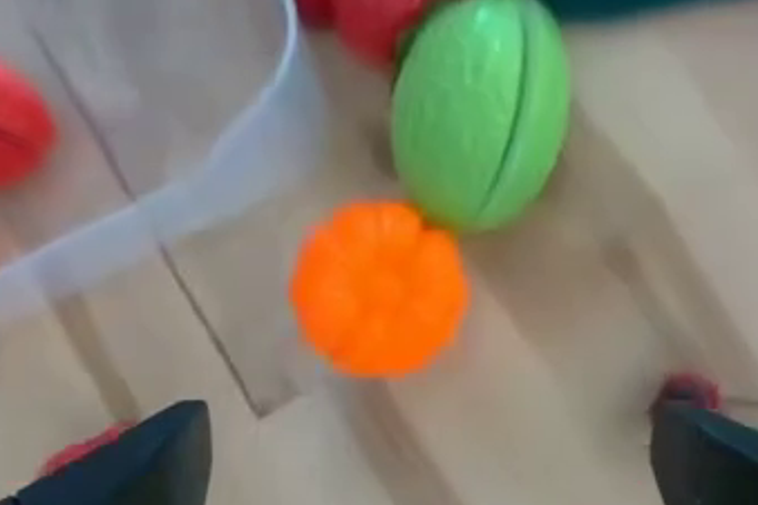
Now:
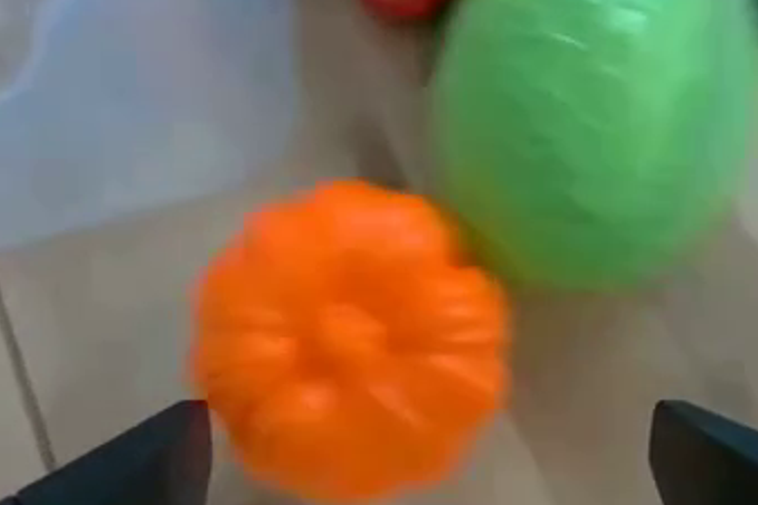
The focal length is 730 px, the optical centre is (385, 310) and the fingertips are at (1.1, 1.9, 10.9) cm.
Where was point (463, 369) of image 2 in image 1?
[446, 288]
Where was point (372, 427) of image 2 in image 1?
[405, 333]
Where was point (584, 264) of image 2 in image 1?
[494, 214]
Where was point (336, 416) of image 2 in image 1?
[385, 333]
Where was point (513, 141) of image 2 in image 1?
[445, 144]
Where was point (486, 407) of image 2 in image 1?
[462, 303]
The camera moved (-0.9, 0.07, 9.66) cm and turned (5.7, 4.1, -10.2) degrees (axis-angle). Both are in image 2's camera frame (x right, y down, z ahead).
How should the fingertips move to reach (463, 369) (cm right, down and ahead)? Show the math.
Match in image 1: (446, 288)
Lens distortion: small
Without the rotation = (446, 288) rotated by (-5.7, -4.1, 10.2) degrees = (390, 367)
Parallax in x = 390 - 463 = -73 px
Pixels from centre = 390 - 385 = 5 px
Depth = (focal length · move right - pixels from centre · move ahead) / parallax = (730 · (-0.9) - 5 · 9.66) / (-73) = (-657 - 48.3) / (-73) = -705.3 / (-73) = 9.7 cm
Right of the camera = (x - centre x) · depth / focal length = (463 - 385) · 9.7 / 730 = 1.0 cm
Down from the camera = (y - centre y) · depth / focal length = (369 - 310) · 9.7 / 730 = 0.8 cm
Offset = (right, down, depth) - fingertips = (1.0, 0.8, 9.7) - (1.1, 1.9, 10.9) = (-0.1, -1.1, -1.2) cm
Between the fingers? maybe
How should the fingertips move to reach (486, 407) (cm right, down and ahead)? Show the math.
Match in image 1: (462, 303)
Lens distortion: small
Without the rotation = (462, 303) rotated by (-5.7, -4.1, 10.2) degrees = (404, 384)
Parallax in x = 404 - 486 = -82 px
Pixels from centre = 404 - 385 = 19 px
Depth = (focal length · move right - pixels from centre · move ahead) / parallax = (730 · (-0.9) - 19 · 9.66) / (-82) = (-657 - 183.54) / (-82) = -840.54 / (-82) = 10.3 cm
Right of the camera = (x - centre x) · depth / focal length = (486 - 385) · 10.3 / 730 = 1.4 cm
Down from the camera = (y - centre y) · depth / focal length = (407 - 310) · 10.3 / 730 = 1.4 cm
Offset = (right, down, depth) - fingertips = (1.4, 1.4, 10.3) - (1.1, 1.9, 10.9) = (0.3, -0.5, -0.6) cm
Between the fingers? yes
